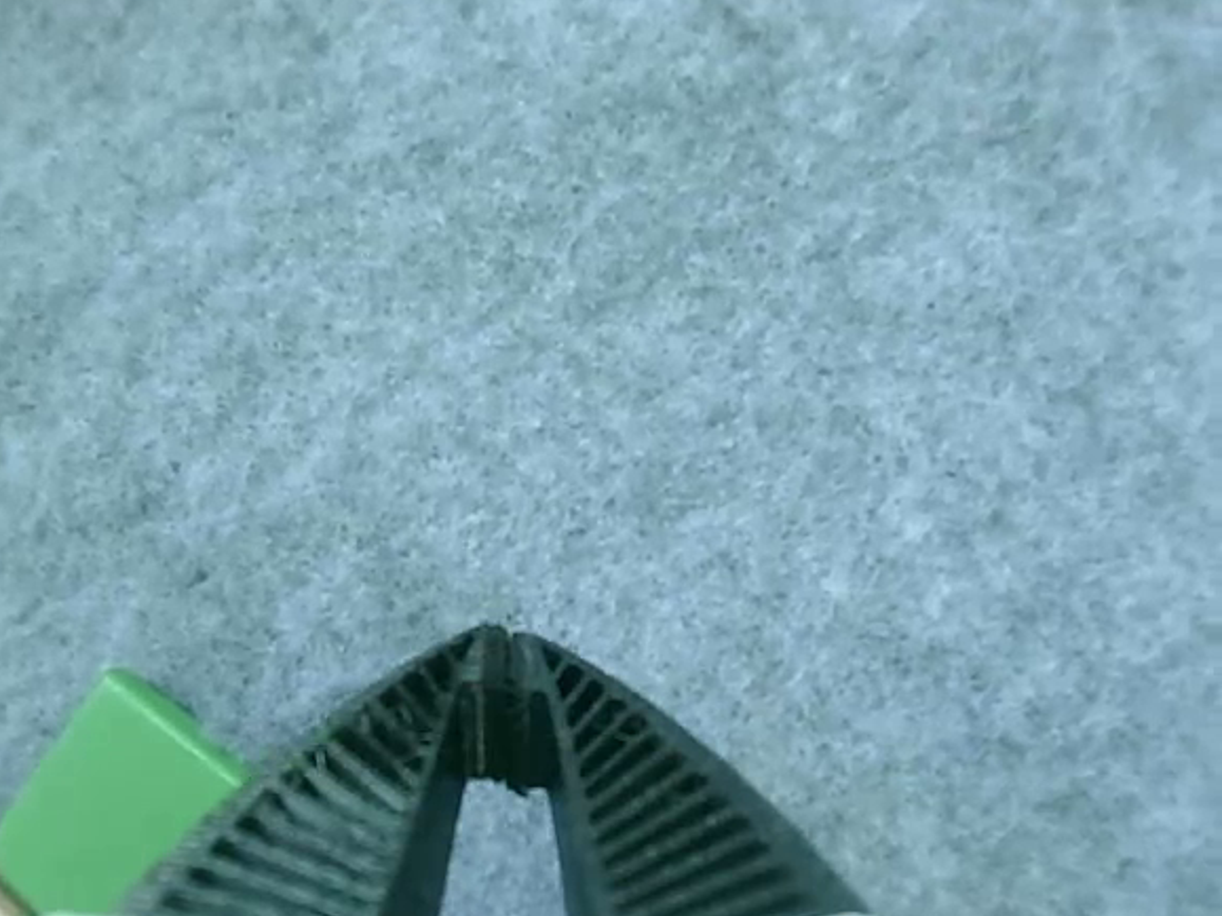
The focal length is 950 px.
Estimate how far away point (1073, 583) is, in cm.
13.8
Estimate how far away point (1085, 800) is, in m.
0.130
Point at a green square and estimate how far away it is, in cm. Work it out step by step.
Pixel: (108, 790)
Edge pixels: (14, 894), (186, 714)
Size in pixels = sqrt((186 - 14)**2 + (894 - 714)**2) = 249 px
Actual size ~ 3.7 cm
Depth = focal length * actual size / size in pixels = 950 * 3.7 / 249 = 14.1 cm
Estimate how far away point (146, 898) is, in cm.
7.9
